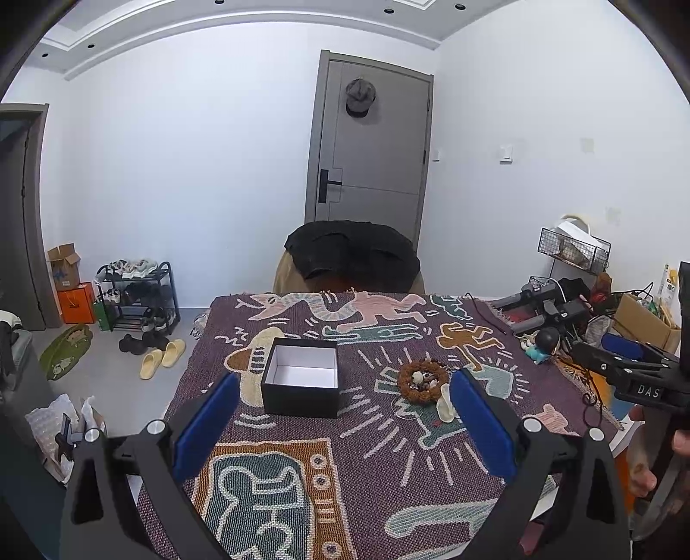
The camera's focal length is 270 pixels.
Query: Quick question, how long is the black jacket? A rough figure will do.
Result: I'd put the black jacket at 48 cm.
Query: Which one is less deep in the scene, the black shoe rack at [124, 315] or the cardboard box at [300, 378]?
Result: The cardboard box.
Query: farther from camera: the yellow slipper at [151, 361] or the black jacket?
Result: The more distant is the yellow slipper.
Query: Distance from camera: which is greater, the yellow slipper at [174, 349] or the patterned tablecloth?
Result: That would be the yellow slipper.
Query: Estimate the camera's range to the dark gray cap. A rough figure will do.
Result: 138 cm from the camera.
